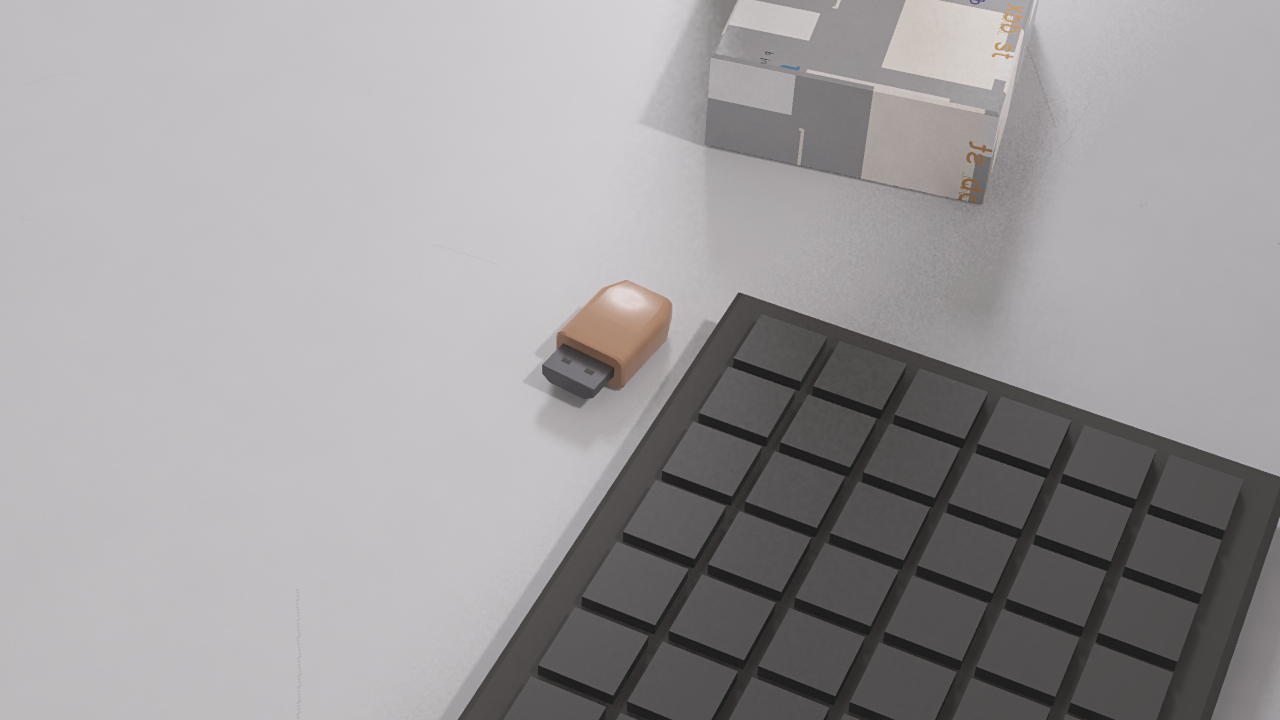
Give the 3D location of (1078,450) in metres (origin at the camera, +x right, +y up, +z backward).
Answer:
(0.094, -0.019, -0.456)

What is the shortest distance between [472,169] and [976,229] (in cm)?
12.8

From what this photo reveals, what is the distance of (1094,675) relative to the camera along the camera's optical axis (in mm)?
413

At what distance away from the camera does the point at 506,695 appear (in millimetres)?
408

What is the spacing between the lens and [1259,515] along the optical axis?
1.472 ft

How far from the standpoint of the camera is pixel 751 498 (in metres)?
0.443

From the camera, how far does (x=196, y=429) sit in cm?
47.4

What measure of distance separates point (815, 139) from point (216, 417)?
0.550 ft

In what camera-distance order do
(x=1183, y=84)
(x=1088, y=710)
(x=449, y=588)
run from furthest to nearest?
1. (x=1183, y=84)
2. (x=449, y=588)
3. (x=1088, y=710)

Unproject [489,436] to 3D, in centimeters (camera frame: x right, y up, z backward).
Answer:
(-3.4, -1.7, -47.6)

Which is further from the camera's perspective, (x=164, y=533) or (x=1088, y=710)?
(x=164, y=533)

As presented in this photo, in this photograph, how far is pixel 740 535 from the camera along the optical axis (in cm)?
43.5

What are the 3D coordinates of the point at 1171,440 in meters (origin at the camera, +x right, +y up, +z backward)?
(0.116, -0.018, -0.463)

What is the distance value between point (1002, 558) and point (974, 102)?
136 millimetres

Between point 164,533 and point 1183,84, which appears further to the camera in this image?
point 1183,84

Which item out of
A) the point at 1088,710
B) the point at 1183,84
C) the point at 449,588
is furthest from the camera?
the point at 1183,84

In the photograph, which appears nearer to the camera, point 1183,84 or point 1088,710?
point 1088,710

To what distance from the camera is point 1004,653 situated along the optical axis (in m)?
0.416

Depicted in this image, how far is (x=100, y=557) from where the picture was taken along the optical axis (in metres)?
0.447

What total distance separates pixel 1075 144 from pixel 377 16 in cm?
19.3

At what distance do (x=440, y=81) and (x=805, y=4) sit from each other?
0.099 metres

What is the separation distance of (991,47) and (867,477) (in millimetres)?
142

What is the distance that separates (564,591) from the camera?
42.7 cm
